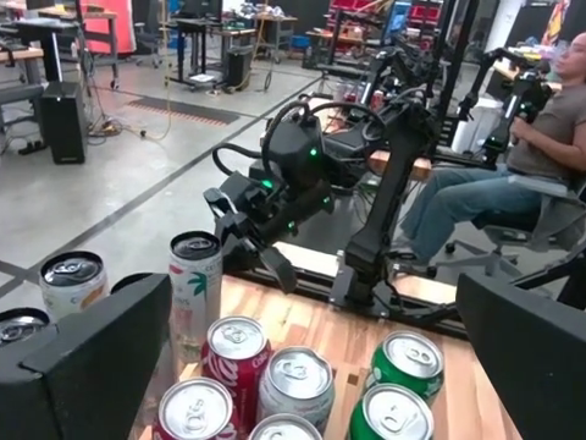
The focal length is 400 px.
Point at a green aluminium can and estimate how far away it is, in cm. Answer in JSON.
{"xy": [392, 413], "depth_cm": 30.7}
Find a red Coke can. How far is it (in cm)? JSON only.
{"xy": [237, 347], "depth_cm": 35.0}
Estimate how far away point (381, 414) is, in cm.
30.5
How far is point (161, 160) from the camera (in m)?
3.76
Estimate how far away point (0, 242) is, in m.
2.44
